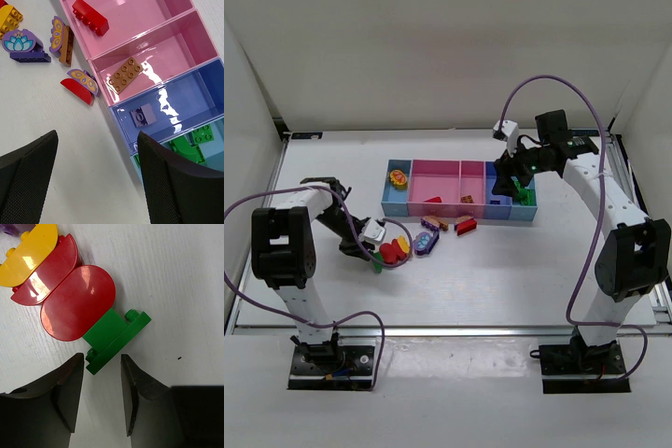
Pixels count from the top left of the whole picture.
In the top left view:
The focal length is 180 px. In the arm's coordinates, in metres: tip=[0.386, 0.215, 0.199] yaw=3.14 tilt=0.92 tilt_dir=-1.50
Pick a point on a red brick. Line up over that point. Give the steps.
Red brick: at (89, 17)
Where the gripper would land: (110, 126)
Error right in the image ≈ -0.033 m
Error up in the image ≈ 0.183 m
Image right, in the arm's axes = (cos(yaw), sin(yaw)) = (cos(3.14), sin(3.14)) = (-1.000, 0.002)
Image up, in the arm's axes = (-sin(yaw), cos(yaw)) = (-0.002, -1.000)
Move = error right * image right + error up * image up = -0.033 * (-1.000, 0.002) + 0.183 * (-0.002, -1.000) = (0.033, -0.183) m
New position = tip + move = (0.386, 0.215) + (0.033, -0.183) = (0.419, 0.032) m
Distance to move = sqrt(0.033^2 + (-0.183)^2) = 0.186 m
Lined up before the move (within 0.02 m)? 0.186 >= 0.02, so no
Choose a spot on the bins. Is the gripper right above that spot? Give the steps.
Bins: at (170, 46)
Where the gripper would land: (110, 126)
Error right in the image ≈ 0.104 m
Error up in the image ≈ 0.142 m
Image right, in the arm's axes = (cos(yaw), sin(yaw)) = (cos(3.14), sin(3.14)) = (-1.000, 0.002)
Image up, in the arm's axes = (-sin(yaw), cos(yaw)) = (-0.002, -1.000)
Move = error right * image right + error up * image up = 0.104 * (-1.000, 0.002) + 0.142 * (-0.002, -1.000) = (-0.104, -0.142) m
New position = tip + move = (0.386, 0.215) + (-0.104, -0.142) = (0.282, 0.073) m
Distance to move = sqrt((-0.104)^2 + (-0.142)^2) = 0.176 m
Lined up (within 0.02 m)? 0.176 >= 0.02, so no
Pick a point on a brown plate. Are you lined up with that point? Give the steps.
Brown plate: at (126, 74)
Where the gripper would land: (110, 126)
Error right in the image ≈ 0.028 m
Error up in the image ≈ 0.092 m
Image right, in the arm's axes = (cos(yaw), sin(yaw)) = (cos(3.14), sin(3.14)) = (-1.000, 0.002)
Image up, in the arm's axes = (-sin(yaw), cos(yaw)) = (-0.002, -1.000)
Move = error right * image right + error up * image up = 0.028 * (-1.000, 0.002) + 0.092 * (-0.002, -1.000) = (-0.028, -0.092) m
New position = tip + move = (0.386, 0.215) + (-0.028, -0.092) = (0.358, 0.123) m
Distance to move = sqrt((-0.028)^2 + (-0.092)^2) = 0.096 m
Lined up (within 0.02 m)? 0.096 >= 0.02, so no
